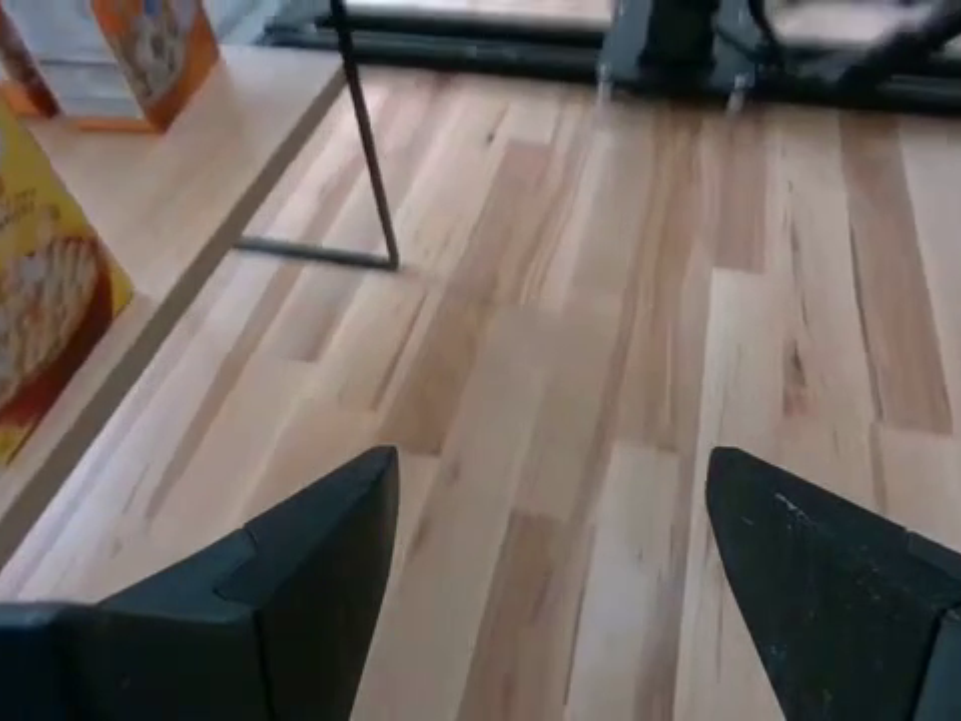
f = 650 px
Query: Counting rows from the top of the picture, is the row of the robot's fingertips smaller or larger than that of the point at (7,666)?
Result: The row number is smaller for the robot's fingertips.
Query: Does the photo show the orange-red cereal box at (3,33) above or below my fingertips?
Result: The orange-red cereal box at (3,33) appears above the fingertips in the photo.
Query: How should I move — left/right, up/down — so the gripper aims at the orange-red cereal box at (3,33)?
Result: In the plane perpendicular to the gripper's axis, the tool must move to align with the orange-red cereal box at (3,33) by 21.9 centimetres left and 9.4 centimetres up.
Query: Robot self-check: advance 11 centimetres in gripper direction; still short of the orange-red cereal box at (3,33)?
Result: yes
